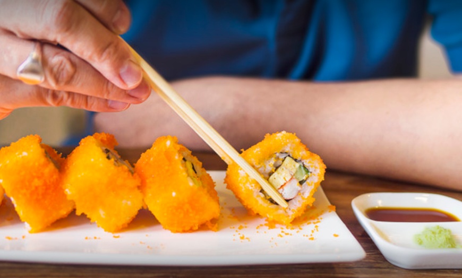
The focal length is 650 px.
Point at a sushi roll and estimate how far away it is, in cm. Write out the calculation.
Pixel: (280, 175)
Opposite edges: (236, 196), (319, 157)
Size in pixels = sqrt((319 - 236)^2 + (196 - 157)^2) = 92 px
Actual size ≈ 4.5 cm
Distance = focal length * actual size / size in pixels = 650 * 4.5 / 92 = 31.8 cm
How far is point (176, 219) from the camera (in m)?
0.294
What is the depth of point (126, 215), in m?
0.294
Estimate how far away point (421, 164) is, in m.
0.358
